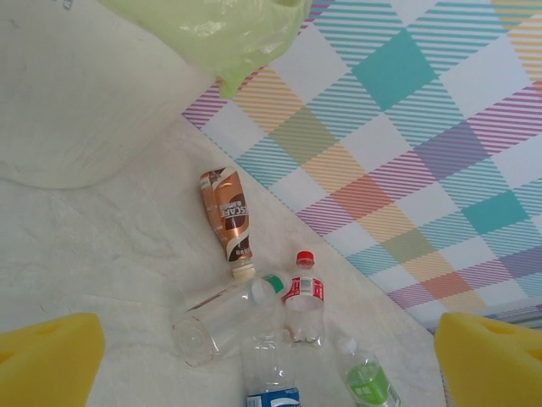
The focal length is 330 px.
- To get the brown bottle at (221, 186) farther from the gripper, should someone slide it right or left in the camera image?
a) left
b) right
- a
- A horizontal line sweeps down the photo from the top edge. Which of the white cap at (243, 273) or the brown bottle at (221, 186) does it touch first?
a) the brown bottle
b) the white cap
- a
